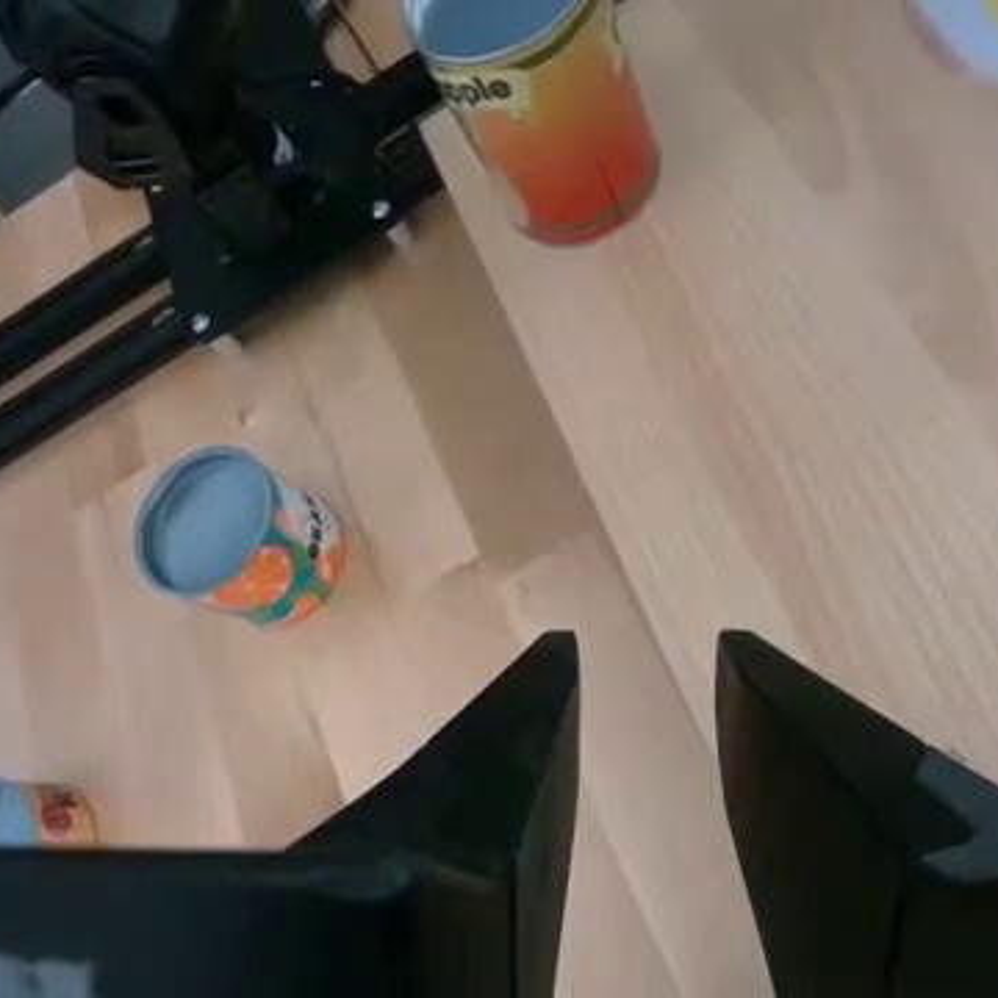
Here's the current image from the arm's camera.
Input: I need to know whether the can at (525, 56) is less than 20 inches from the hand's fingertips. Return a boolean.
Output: True
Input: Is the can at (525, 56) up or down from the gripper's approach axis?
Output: Up
